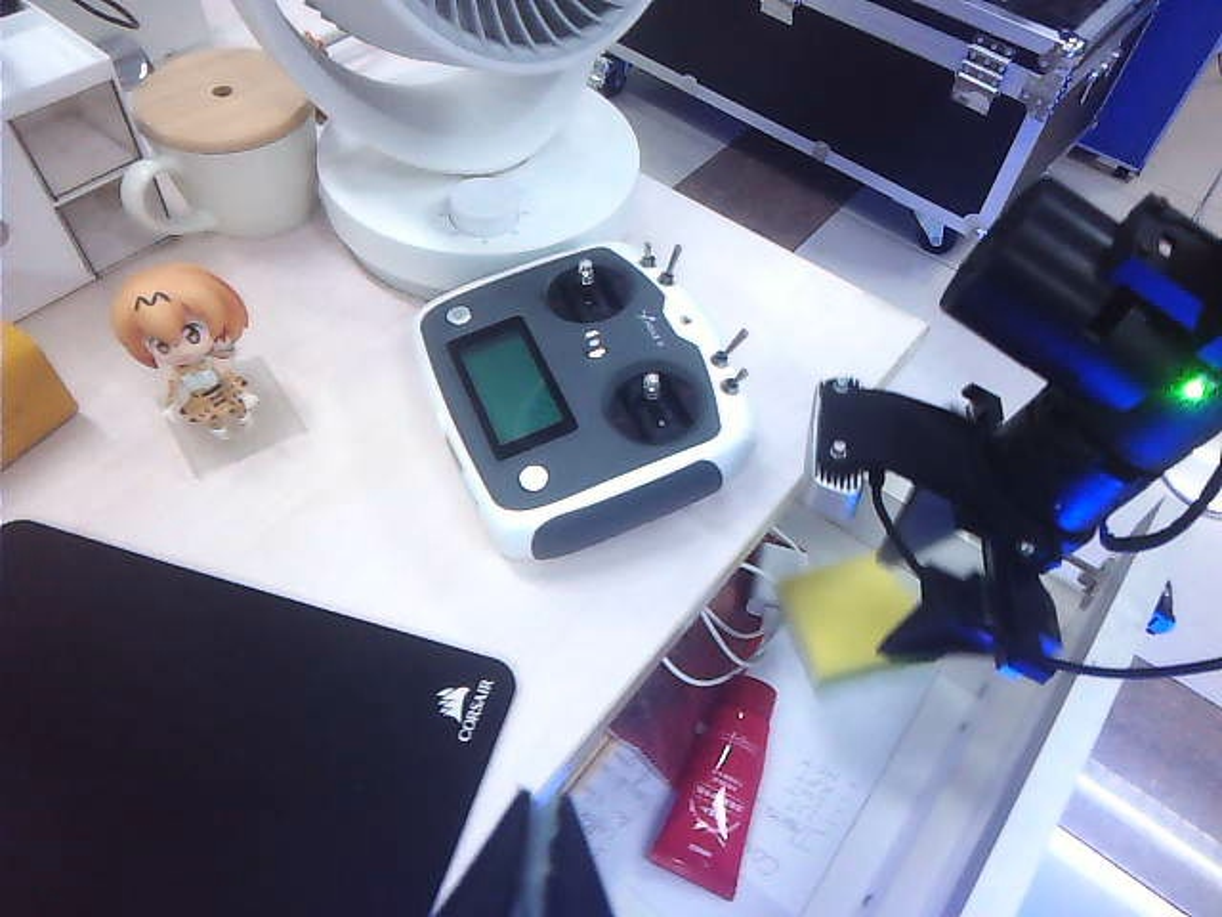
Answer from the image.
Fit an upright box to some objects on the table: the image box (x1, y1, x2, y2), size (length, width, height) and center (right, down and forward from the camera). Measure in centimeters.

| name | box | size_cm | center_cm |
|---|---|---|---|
| anime figurine | [111, 264, 258, 437] | [4.9, 4.0, 9.9] | [-20.7, -4.7, 44.3] |

